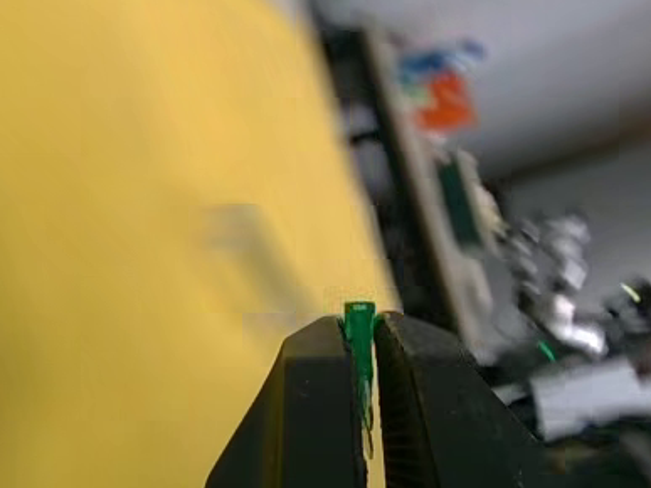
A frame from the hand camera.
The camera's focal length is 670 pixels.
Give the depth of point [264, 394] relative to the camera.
3 inches
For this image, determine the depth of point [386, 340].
4 inches
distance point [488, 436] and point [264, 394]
1 inch
